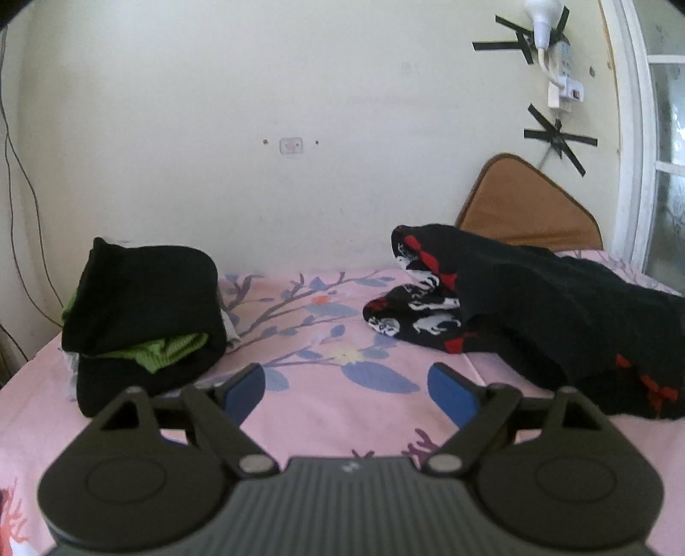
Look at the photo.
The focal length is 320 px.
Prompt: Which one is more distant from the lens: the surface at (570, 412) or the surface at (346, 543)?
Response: the surface at (570, 412)

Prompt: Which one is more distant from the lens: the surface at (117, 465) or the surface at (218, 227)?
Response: the surface at (218, 227)

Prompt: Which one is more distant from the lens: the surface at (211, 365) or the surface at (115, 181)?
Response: the surface at (115, 181)

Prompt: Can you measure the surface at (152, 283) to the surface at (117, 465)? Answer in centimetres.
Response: 28.9 cm

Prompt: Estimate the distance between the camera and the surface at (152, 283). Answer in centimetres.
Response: 28.4 cm

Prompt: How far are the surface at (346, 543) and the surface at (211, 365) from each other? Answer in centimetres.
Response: 26.9 cm

